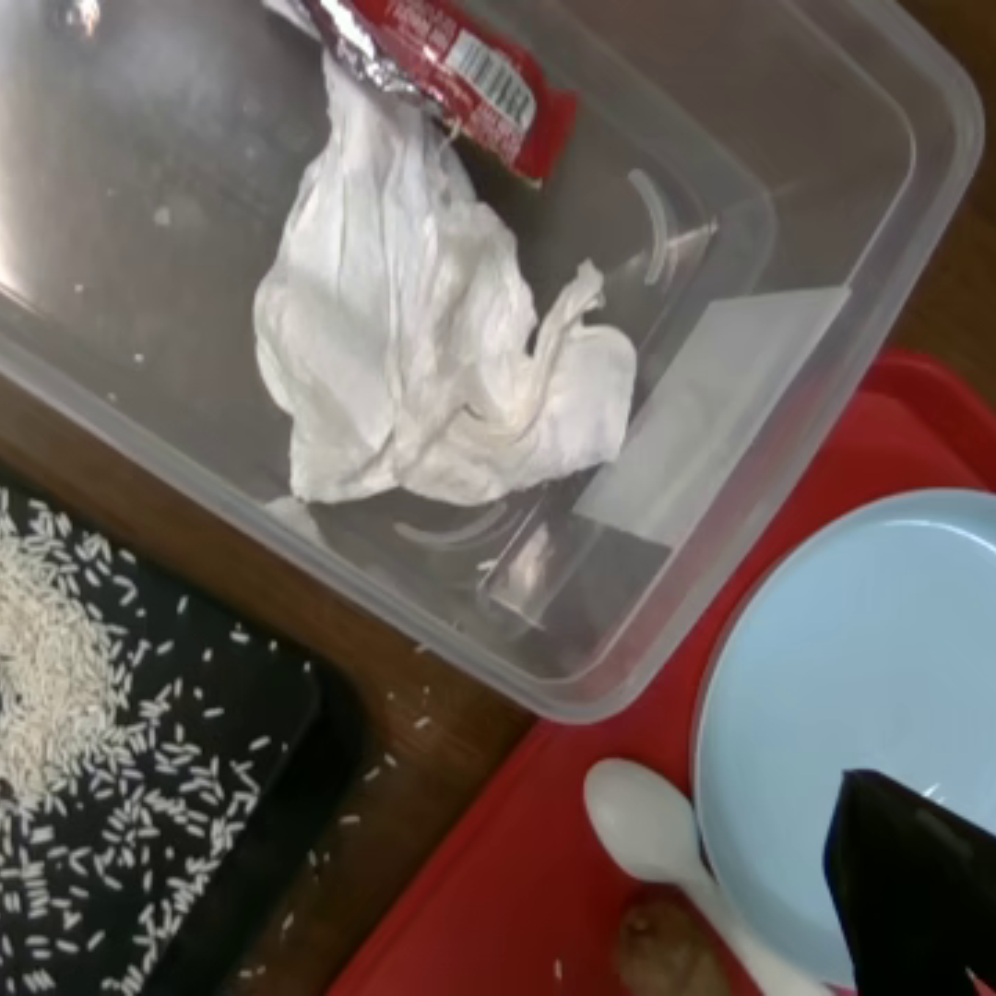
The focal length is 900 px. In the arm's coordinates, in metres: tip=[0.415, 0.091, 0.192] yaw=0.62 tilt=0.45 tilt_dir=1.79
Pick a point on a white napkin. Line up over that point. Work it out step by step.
White napkin: pixel (449, 416)
Spot straight below the gripper: (280, 576)
Gap right in the picture ~ 0.048 m
Gap up in the picture ~ 0.052 m
Picture right, in the arm's axes = (cos(yaw), sin(yaw)) = (cos(0.62), sin(0.62)) = (0.814, 0.581)
Picture up, in the arm's axes = (-sin(yaw), cos(yaw)) = (-0.581, 0.814)
Move = gap right * picture right + gap up * picture up = 0.048 * (0.814, 0.581) + 0.052 * (-0.581, 0.814) = (0.009, 0.070) m
Target = tip + move = (0.415, 0.091) + (0.009, 0.070) = (0.424, 0.161) m
Distance to move = sqrt(0.009**2 + 0.070**2) = 0.071 m
Lined up before the move (within 0.02 m)? 0.071 >= 0.02, so no
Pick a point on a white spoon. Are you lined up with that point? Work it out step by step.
White spoon: pixel (640, 812)
Spot straight below the gripper: (280, 576)
Gap right in the picture ~ 0.127 m
Gap up in the picture ~ -0.084 m
Picture right, in the arm's axes = (cos(yaw), sin(yaw)) = (cos(0.62), sin(0.62)) = (0.814, 0.581)
Picture up, in the arm's axes = (-sin(yaw), cos(yaw)) = (-0.581, 0.814)
Move = gap right * picture right + gap up * picture up = 0.127 * (0.814, 0.581) + (-0.084) * (-0.581, 0.814) = (0.152, 0.005) m
Target = tip + move = (0.415, 0.091) + (0.152, 0.005) = (0.567, 0.096) m
Distance to move = sqrt(0.152**2 + 0.005**2) = 0.152 m
Lined up (within 0.02 m)? 0.152 >= 0.02, so no
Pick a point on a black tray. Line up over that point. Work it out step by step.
Black tray: pixel (297, 706)
Spot straight below the gripper: (280, 576)
Gap right in the picture ~ 0.006 m
Gap up in the picture ~ -0.043 m
Picture right, in the arm's axes = (cos(yaw), sin(yaw)) = (cos(0.62), sin(0.62)) = (0.814, 0.581)
Picture up, in the arm's axes = (-sin(yaw), cos(yaw)) = (-0.581, 0.814)
Move = gap right * picture right + gap up * picture up = 0.006 * (0.814, 0.581) + (-0.043) * (-0.581, 0.814) = (0.030, -0.032) m
Target = tip + move = (0.415, 0.091) + (0.030, -0.032) = (0.445, 0.059) m
Distance to move = sqrt(0.030**2 + (-0.032)**2) = 0.044 m
Lined up before the move (within 0.02 m)? 0.044 >= 0.02, so no
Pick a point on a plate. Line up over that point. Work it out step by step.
Plate: pixel (930, 651)
Spot straight below the gripper: (280, 576)
Gap right in the picture ~ 0.245 m
Gap up in the picture ~ -0.031 m
Picture right, in the arm's axes = (cos(yaw), sin(yaw)) = (cos(0.62), sin(0.62)) = (0.814, 0.581)
Picture up, in the arm's axes = (-sin(yaw), cos(yaw)) = (-0.581, 0.814)
Move = gap right * picture right + gap up * picture up = 0.245 * (0.814, 0.581) + (-0.031) * (-0.581, 0.814) = (0.217, 0.117) m
Target = tip + move = (0.415, 0.091) + (0.217, 0.117) = (0.632, 0.208) m
Distance to move = sqrt(0.217**2 + 0.117**2) = 0.247 m
Lined up before the move (within 0.02 m)? 0.247 >= 0.02, so no
